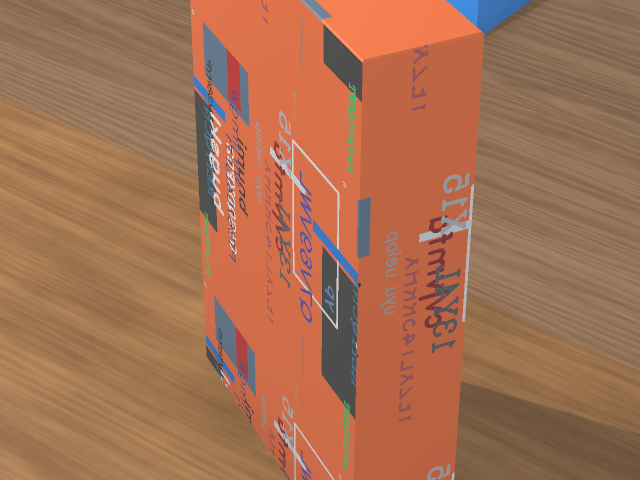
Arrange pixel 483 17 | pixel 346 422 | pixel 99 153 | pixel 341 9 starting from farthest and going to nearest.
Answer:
1. pixel 483 17
2. pixel 99 153
3. pixel 346 422
4. pixel 341 9

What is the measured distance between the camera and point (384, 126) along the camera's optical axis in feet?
2.28

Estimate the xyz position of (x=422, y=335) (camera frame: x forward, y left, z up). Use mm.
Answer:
(773, -47, -43)

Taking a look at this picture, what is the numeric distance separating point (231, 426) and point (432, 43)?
322 millimetres

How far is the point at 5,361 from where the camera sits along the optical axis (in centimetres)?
97.8

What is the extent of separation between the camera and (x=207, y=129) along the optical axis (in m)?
0.87

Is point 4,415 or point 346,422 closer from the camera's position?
point 346,422

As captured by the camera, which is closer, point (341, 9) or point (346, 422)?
point (341, 9)

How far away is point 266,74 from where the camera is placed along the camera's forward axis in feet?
2.54

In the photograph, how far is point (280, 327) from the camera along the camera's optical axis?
84.7 cm

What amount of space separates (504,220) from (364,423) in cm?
149.6

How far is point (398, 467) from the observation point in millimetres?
815

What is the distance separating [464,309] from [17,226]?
0.41 meters

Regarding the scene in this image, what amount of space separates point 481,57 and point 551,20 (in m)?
2.06

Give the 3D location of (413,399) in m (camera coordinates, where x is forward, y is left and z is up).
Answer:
(0.793, -0.044, -0.074)

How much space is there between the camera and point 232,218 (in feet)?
2.86

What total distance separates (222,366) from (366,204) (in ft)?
0.88

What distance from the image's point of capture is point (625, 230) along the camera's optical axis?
224.5cm

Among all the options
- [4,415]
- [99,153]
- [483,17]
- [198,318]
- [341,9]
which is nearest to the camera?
[341,9]

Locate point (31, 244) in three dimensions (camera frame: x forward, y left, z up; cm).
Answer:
(107.1, 18.1, -0.3)

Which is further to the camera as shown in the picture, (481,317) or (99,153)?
(99,153)

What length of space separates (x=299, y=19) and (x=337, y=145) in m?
0.06

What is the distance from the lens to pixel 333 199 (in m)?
0.74
